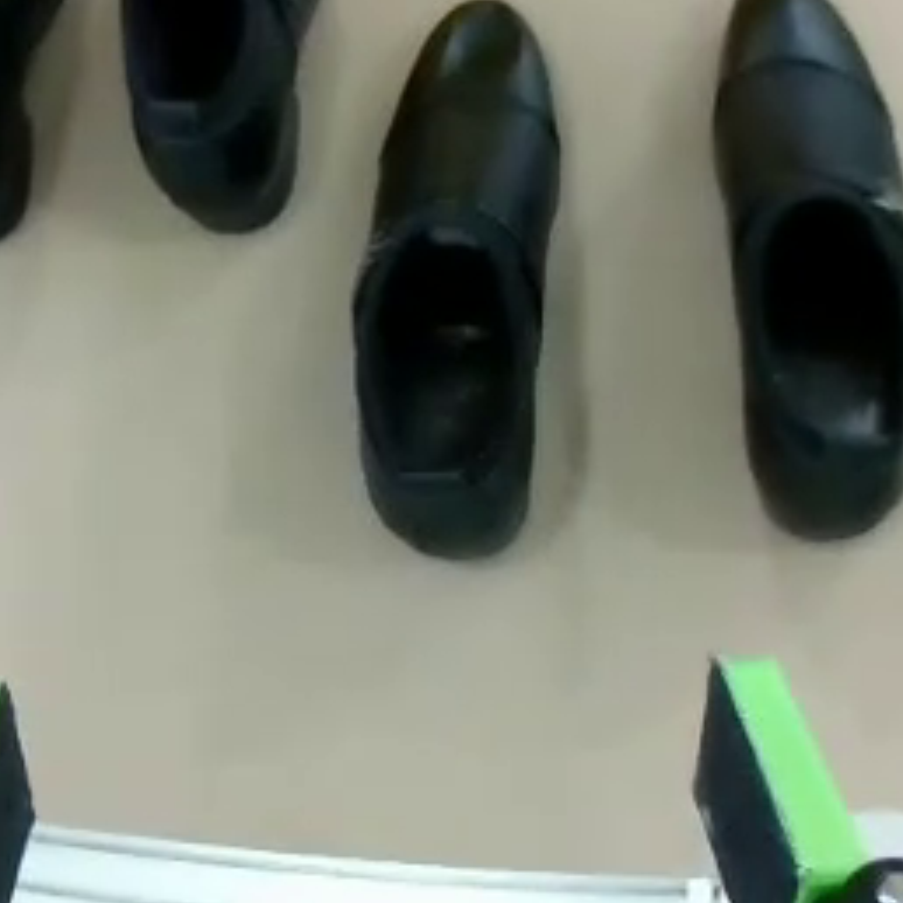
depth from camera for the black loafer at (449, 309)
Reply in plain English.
From the lens, the black loafer at (449, 309) is about 21.9 in away.
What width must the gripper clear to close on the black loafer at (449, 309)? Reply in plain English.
From the image, the width of the black loafer at (449, 309) is estimated at 2.9 in.
